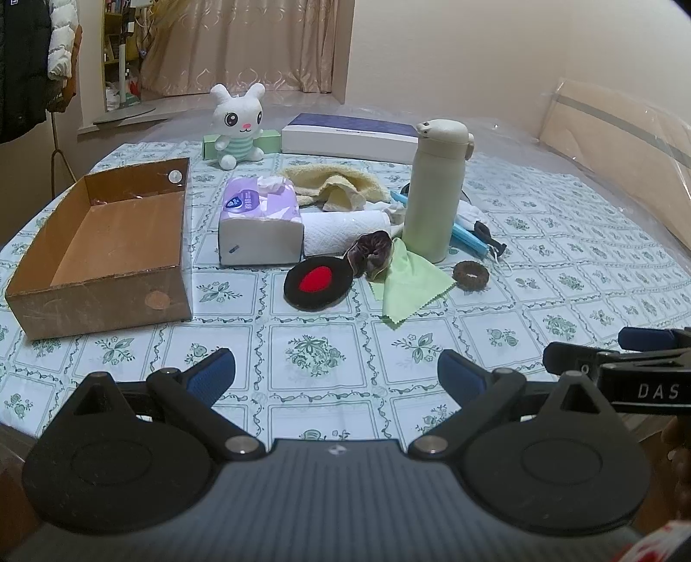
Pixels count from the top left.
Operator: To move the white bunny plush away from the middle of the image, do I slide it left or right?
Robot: Left
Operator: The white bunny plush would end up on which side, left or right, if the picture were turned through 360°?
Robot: Left
